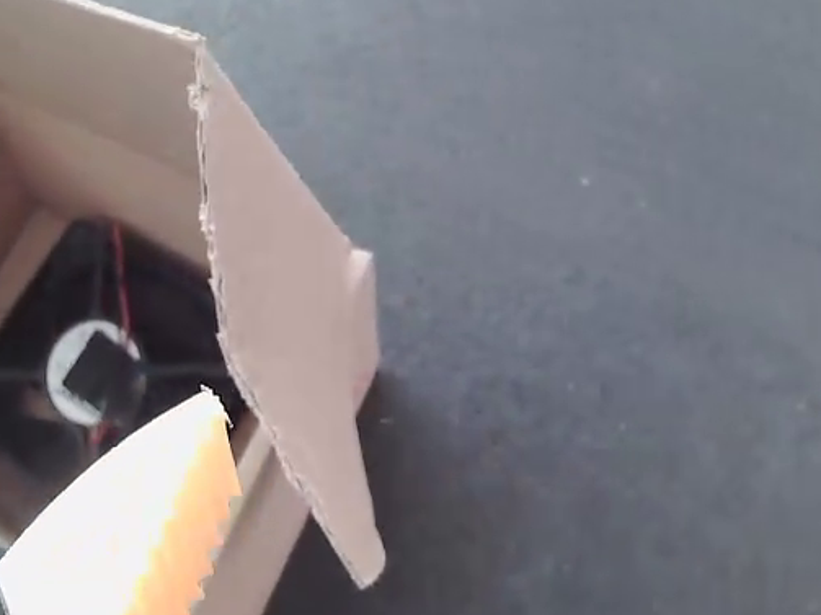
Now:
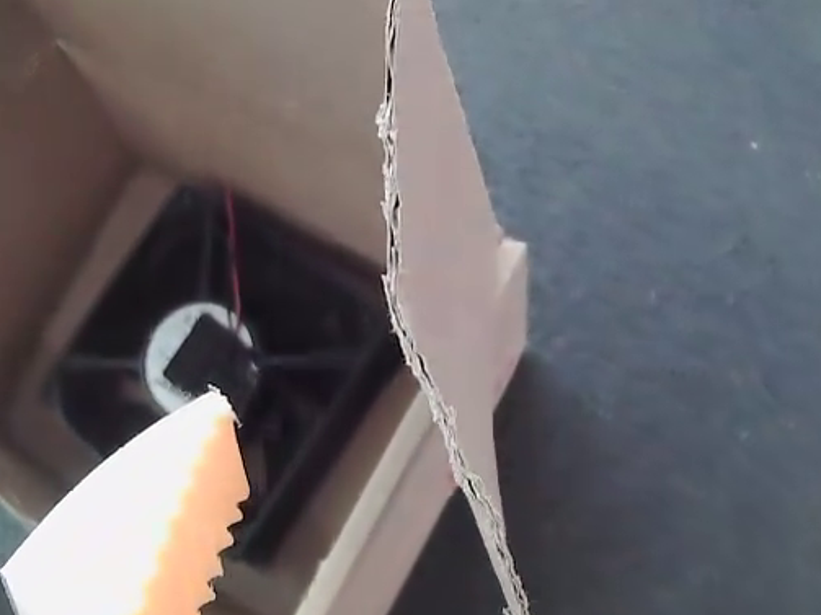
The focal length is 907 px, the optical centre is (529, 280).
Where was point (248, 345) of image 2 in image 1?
[136, 357]
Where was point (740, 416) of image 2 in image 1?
[578, 421]
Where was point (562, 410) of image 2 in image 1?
[415, 418]
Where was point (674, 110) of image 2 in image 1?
[512, 149]
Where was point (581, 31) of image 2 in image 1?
[428, 80]
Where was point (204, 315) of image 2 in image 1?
[97, 332]
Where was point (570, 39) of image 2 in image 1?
[417, 88]
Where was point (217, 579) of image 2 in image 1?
hidden
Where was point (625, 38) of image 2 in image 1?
[468, 85]
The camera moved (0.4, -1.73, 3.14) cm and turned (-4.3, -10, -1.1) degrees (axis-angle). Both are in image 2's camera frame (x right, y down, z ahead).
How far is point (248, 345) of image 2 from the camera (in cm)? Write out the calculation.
Match in image 1: (136, 357)
Lens distortion: too large to triangulate
Depth ≈ 26.3 cm
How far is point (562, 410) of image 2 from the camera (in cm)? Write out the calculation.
Match in image 1: (415, 418)
Lens distortion: small
With the camera's turn undone = (415, 418) rotated by (4.3, 10, 1.1) degrees = (572, 347)
Disparity in y = 347 - 410 = -63 px
Pixels from centre = 347 - 280 = 67 px
Depth = (focal length · move down - pixels from centre · move ahead) / disparity = (907 · (-1.73) - 67 · 3.14) / (-63) = (-1569.11 - 210.38) / (-63) = -1779.49 / (-63) = 28.2 cm
